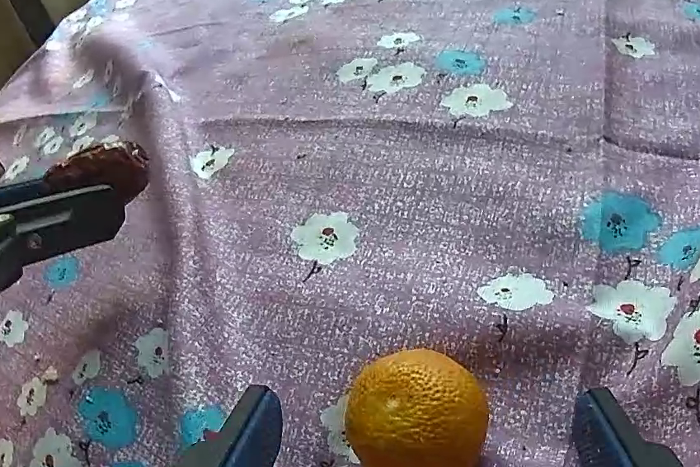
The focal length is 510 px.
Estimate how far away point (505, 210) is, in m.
0.163
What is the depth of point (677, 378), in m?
0.100
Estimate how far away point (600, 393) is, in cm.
10.2
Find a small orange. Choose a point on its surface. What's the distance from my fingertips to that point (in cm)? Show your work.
Where the fingertips would meet: pixel (430, 398), depth ≈ 12.9 cm
Small orange: pixel (418, 418), depth ≈ 10.0 cm
Forward = object depth − fingertip depth = 10.0 − 12.9 = -2.9 cm
Right of the fingertips ≈ -0.3 cm
Down from the fingertips ≈ -0.4 cm
Distance = √(forward² + right² + down²) = √((-2.9)² + (-0.3)² + (-0.4)²) = 2.9 cm
